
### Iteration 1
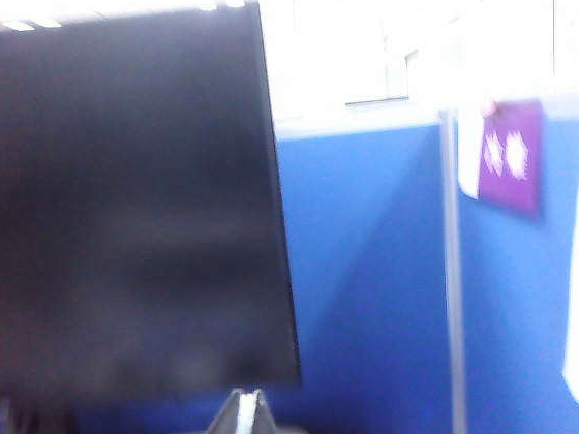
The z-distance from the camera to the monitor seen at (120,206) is 44.8 centimetres.

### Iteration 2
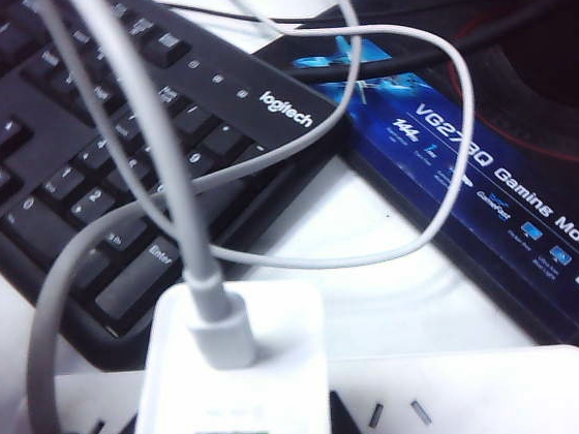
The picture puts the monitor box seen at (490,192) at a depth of 21.0 centimetres.
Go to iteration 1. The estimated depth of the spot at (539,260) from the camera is 43.8 centimetres.
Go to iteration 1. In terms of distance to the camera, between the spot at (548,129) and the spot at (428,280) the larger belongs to the spot at (428,280).

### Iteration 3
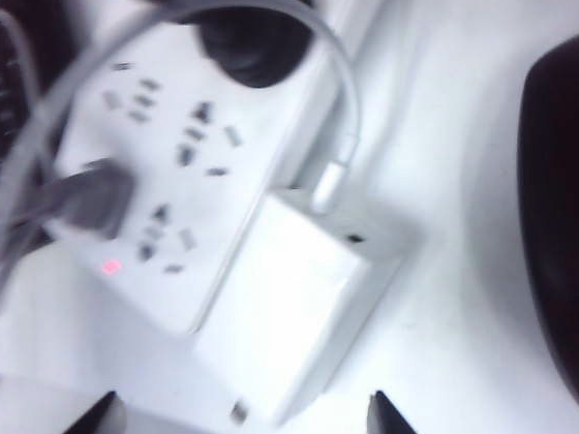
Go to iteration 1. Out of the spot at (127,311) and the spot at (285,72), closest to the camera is the spot at (127,311).
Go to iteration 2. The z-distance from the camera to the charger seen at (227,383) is 8.2 centimetres.

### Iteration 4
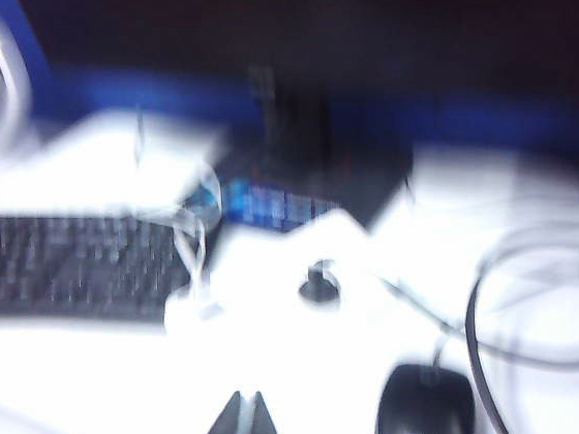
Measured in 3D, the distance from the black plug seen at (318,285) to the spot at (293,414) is 10.0 centimetres.
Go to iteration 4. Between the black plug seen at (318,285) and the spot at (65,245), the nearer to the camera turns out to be the black plug seen at (318,285).
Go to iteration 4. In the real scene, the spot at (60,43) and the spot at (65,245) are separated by 25.1 centimetres, point to point.
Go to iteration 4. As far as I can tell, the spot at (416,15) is 38.1 centimetres from the camera.
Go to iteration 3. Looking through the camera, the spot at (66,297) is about 27.0 centimetres away.
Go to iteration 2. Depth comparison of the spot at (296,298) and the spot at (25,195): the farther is the spot at (25,195).
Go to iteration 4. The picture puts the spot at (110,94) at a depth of 77.2 centimetres.
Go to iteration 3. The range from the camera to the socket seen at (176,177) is 17.3 centimetres.
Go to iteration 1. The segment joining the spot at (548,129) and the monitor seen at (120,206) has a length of 38.8 centimetres.
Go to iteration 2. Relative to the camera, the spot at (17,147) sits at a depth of 20.2 centimetres.
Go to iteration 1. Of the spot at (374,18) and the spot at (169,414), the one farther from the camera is the spot at (374,18).
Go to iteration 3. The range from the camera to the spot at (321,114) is 15.6 centimetres.
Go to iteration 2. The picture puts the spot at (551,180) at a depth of 21.4 centimetres.
